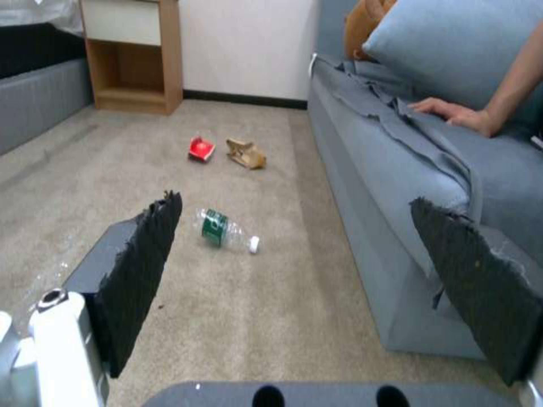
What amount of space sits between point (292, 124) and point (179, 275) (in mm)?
1101

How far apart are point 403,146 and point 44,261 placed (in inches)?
32.06

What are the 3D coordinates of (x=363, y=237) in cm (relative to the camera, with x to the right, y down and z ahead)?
(23.0, 6.2, 68.9)

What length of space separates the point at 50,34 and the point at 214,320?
53.80 inches

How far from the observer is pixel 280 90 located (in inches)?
70.60

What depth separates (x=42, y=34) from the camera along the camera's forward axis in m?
1.21

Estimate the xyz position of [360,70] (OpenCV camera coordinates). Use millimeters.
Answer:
(309, -352, 958)

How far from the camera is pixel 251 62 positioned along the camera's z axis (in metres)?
1.74

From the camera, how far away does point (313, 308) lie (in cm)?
61.8

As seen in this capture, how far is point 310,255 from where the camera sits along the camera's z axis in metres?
0.76

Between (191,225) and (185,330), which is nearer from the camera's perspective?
(185,330)

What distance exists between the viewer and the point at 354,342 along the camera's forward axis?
1.838 feet

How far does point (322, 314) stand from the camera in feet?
2.00

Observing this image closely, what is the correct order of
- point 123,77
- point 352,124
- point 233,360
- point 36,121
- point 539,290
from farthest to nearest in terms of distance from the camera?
point 123,77, point 36,121, point 352,124, point 233,360, point 539,290

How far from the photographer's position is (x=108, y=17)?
134.5cm

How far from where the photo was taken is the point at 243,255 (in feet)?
2.39

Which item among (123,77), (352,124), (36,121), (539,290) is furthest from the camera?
(123,77)

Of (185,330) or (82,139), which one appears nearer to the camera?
(185,330)

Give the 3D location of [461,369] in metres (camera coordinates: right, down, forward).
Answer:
(0.373, 0.242, 0.534)

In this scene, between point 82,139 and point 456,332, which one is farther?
point 82,139

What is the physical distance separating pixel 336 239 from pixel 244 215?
0.29 metres

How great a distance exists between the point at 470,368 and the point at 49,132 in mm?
1601

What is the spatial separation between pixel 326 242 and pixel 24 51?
133.8 cm
